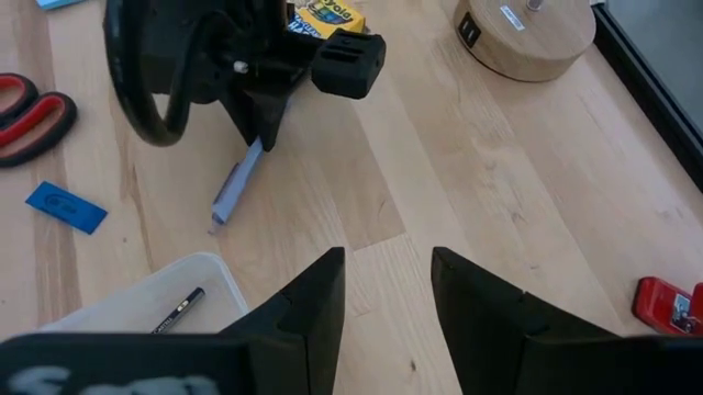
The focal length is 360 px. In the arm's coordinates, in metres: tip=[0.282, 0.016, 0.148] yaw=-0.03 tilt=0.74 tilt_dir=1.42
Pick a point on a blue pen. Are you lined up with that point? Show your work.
Blue pen: at (234, 187)
Spot straight below the gripper: (343, 306)
Error right in the picture ~ -0.085 m
Error up in the picture ~ 0.085 m
Picture right, in the arm's axes = (cos(yaw), sin(yaw)) = (cos(-0.03), sin(-0.03)) = (1.000, -0.030)
Picture up, in the arm's axes = (-sin(yaw), cos(yaw)) = (0.030, 1.000)
Move = error right * picture right + error up * picture up = -0.085 * (1.000, -0.030) + 0.085 * (0.030, 1.000) = (-0.082, 0.088) m
Goal = tip + move = (0.282, 0.016) + (-0.082, 0.088) = (0.200, 0.104) m
Length of the move = sqrt((-0.082)**2 + 0.088**2) = 0.120 m
Lined up (within 0.02 m)? 0.120 >= 0.02, so no
